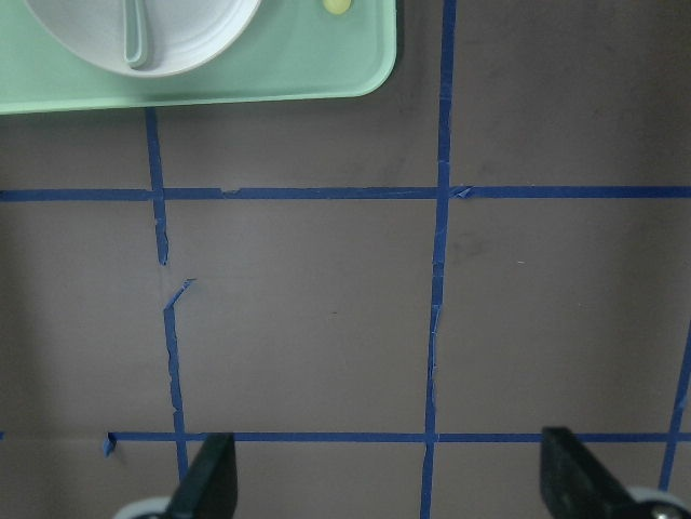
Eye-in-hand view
Q: The plate at x=188, y=31 is the target. How far do I shift sideways and vertically to align (inches)?
A: You'd go 5.4 inches left and 8.3 inches up.
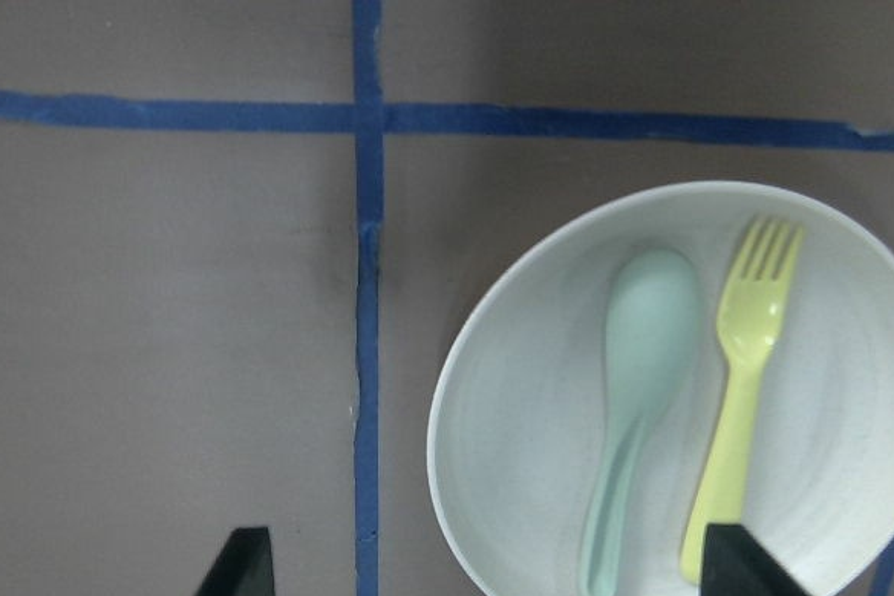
Q: The fork at x=761, y=276 is the target. How far do I shift sideways and vertically to align (inches)?
A: You'd go 4.2 inches right and 1.9 inches up.
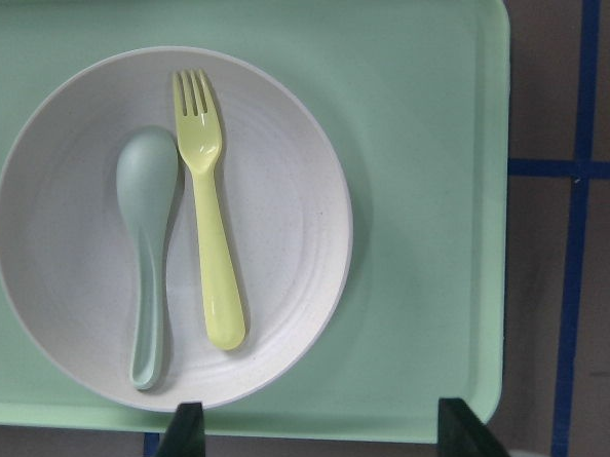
Q: The fork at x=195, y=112 is the target. How far do I shift sideways and vertically to align (inches)?
A: You'd go 2.5 inches left and 4.9 inches up.
